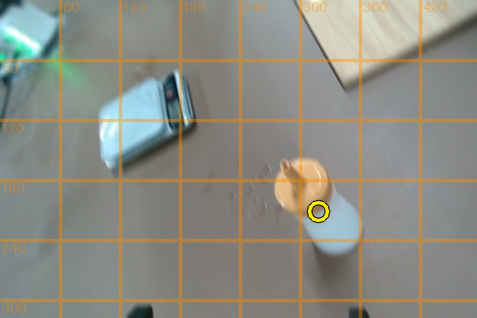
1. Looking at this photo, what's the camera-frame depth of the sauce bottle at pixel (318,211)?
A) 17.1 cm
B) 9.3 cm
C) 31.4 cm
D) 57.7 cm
C
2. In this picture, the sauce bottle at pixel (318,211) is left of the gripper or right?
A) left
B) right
B
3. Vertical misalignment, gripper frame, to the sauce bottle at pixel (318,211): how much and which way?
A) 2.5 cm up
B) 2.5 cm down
A
